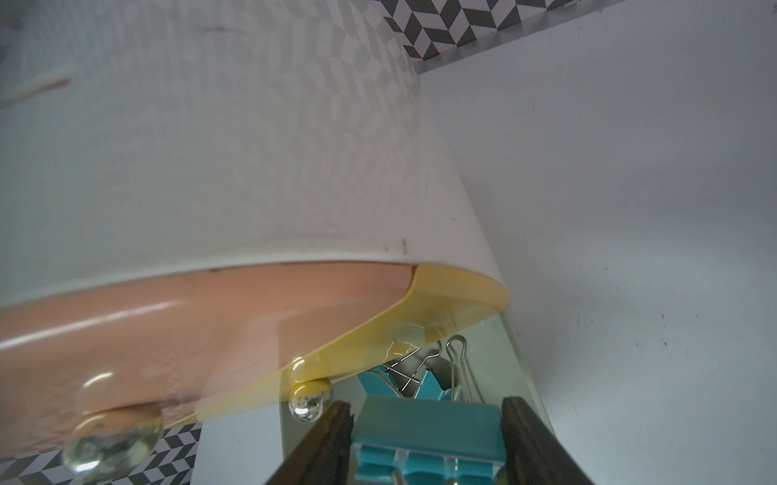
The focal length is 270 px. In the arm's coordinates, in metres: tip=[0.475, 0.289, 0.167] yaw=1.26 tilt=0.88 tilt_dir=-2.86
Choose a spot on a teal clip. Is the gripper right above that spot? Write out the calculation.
Teal clip: at (424, 436)
Where the gripper would land: (416, 408)
Gap right in the image ≈ 0.010 m
Gap up in the image ≈ -0.002 m
Image right, in the arm's axes = (cos(yaw), sin(yaw)) = (cos(1.26), sin(1.26)) = (0.306, 0.952)
Image up, in the arm's axes = (-sin(yaw), cos(yaw)) = (-0.952, 0.306)
Move = gap right × image right + gap up × image up = 0.010 × (0.306, 0.952) + (-0.002) × (-0.952, 0.306) = (0.005, 0.009) m
Target = tip + move = (0.475, 0.289) + (0.005, 0.009) = (0.480, 0.298) m
Length of the move = √(0.005² + 0.009²) = 0.010 m
Lined up (within 0.02 m)? 0.010 < 0.02, so yes
